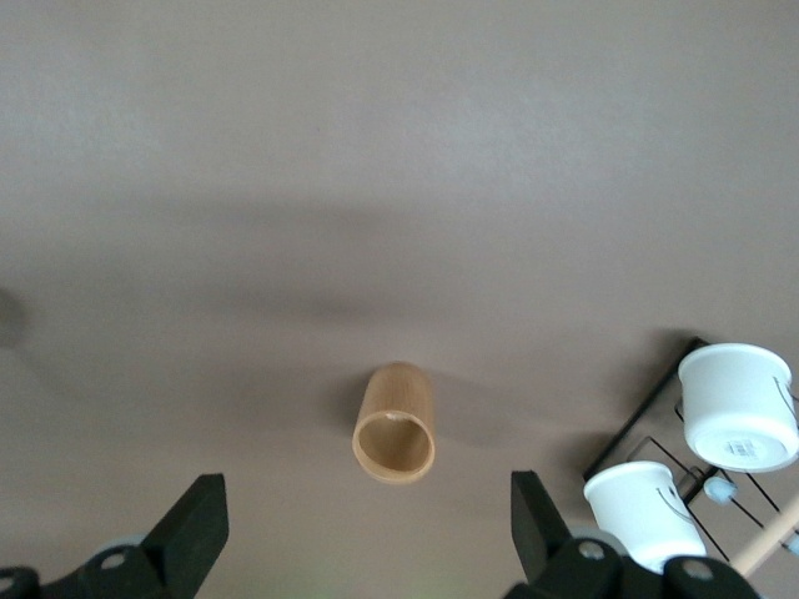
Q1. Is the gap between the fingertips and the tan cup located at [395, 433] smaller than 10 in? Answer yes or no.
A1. No

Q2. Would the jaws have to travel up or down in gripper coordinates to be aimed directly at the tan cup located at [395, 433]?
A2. Down

